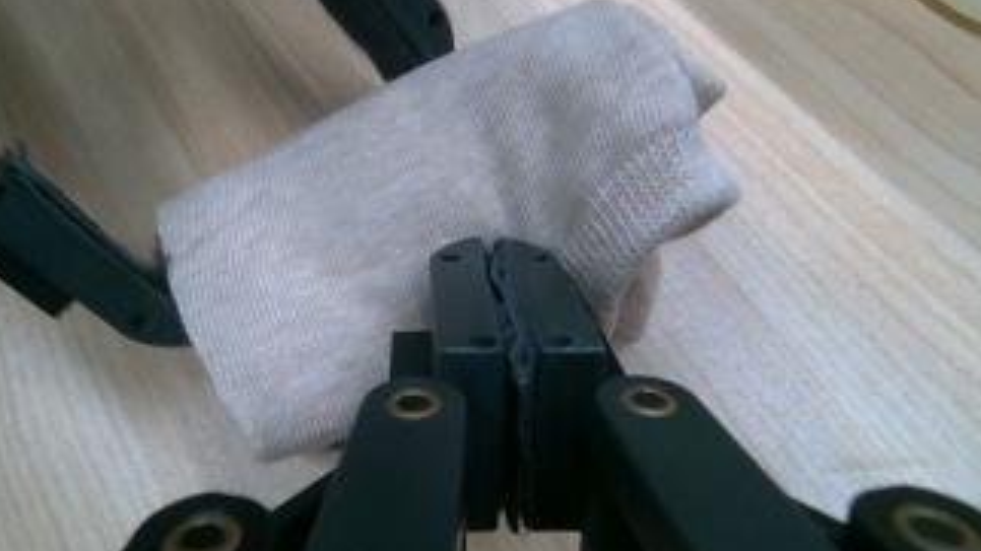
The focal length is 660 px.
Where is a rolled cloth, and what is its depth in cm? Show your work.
Location: (428, 217)
Opposite edges: (189, 331), (705, 135)
Size in pixels = sqrt((705 - 189)**2 + (331 - 135)**2) = 552 px
True size ~ 7.5 cm
Distance from the camera = focal length * true size / size in pixels = 660 * 7.5 / 552 = 9.0 cm
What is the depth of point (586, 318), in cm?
7.1
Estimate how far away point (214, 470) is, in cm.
11.6
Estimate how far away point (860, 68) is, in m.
0.141
